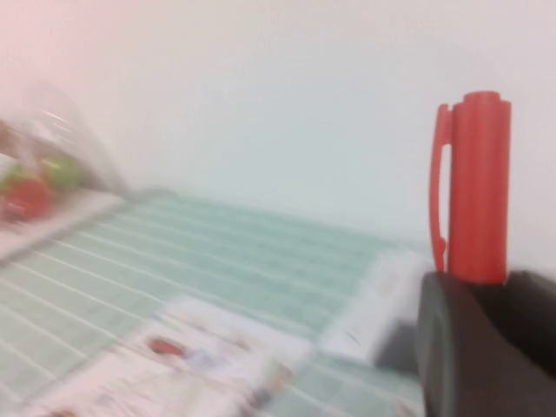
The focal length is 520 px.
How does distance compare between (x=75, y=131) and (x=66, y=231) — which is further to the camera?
(x=75, y=131)

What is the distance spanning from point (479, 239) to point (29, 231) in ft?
3.23

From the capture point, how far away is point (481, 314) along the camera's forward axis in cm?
8.8

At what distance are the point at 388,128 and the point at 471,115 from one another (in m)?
0.57

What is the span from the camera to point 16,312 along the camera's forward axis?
0.70m

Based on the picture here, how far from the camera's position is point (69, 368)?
57.4cm

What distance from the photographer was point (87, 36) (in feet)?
3.10

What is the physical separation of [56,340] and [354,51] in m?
0.50

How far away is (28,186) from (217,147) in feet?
1.33

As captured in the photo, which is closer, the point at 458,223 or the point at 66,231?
the point at 458,223

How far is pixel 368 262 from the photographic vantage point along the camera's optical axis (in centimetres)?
70.6

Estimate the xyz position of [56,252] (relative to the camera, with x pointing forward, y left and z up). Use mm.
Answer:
(867, 352, -62)

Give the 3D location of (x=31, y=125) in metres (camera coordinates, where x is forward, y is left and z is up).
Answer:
(1.172, 0.529, 0.197)

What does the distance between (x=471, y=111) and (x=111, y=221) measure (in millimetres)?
902

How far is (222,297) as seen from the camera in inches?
26.25

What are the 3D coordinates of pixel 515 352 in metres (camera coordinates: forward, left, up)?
(0.074, -0.034, -0.019)

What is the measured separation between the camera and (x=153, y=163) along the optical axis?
3.342 feet

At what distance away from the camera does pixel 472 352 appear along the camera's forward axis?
2.85 inches

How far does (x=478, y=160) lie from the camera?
0.12m

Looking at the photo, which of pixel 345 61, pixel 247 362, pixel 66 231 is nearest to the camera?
pixel 247 362

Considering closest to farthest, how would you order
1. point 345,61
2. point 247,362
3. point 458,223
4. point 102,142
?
point 458,223, point 247,362, point 345,61, point 102,142

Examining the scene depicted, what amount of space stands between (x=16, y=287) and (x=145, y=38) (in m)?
0.44

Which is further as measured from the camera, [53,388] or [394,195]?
[394,195]
